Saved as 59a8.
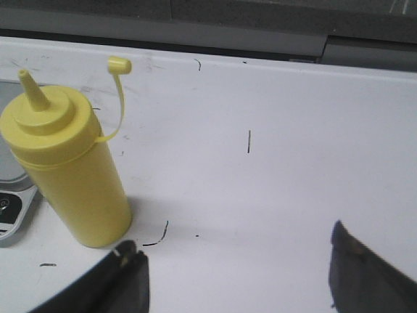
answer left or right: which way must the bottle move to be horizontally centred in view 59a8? right
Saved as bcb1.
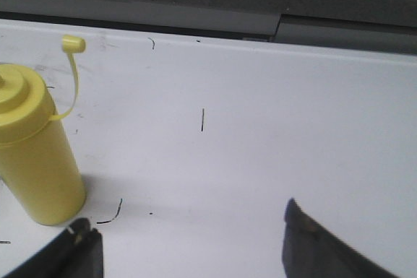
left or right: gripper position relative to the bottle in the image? right
